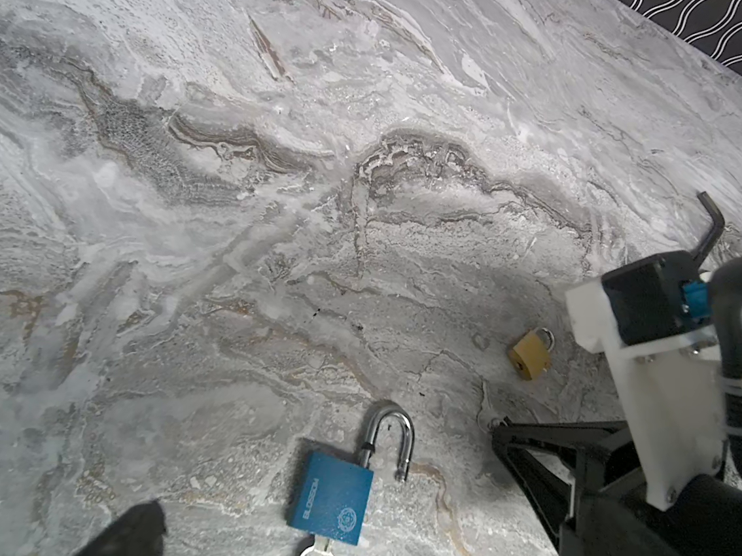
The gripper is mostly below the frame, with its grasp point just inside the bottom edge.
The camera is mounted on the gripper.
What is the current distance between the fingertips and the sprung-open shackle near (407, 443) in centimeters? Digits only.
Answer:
16.8
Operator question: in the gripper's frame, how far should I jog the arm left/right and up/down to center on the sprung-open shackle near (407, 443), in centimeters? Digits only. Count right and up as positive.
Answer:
2.1, -10.5
